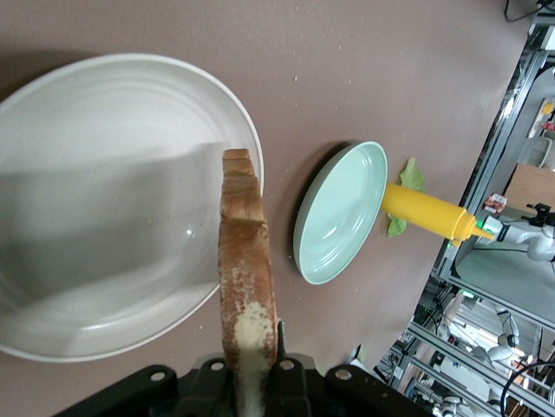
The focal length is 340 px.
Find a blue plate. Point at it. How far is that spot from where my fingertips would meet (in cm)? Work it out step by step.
Where the fingertips would meet: at (259, 339), depth ≈ 16.4 cm
Blue plate: at (340, 208), depth ≈ 47.5 cm
Forward = object depth - fingertip depth = 47.5 - 16.4 = 31.1 cm
Right of the fingertips ≈ 9.5 cm
Down from the fingertips ≈ -6.8 cm
Total distance = √(forward² + right² + down²) = √(31.1² + 9.5² + (-6.8)²) = 33.2 cm
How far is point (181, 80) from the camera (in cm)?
20.2
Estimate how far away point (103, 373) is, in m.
0.27
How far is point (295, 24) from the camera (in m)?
0.28
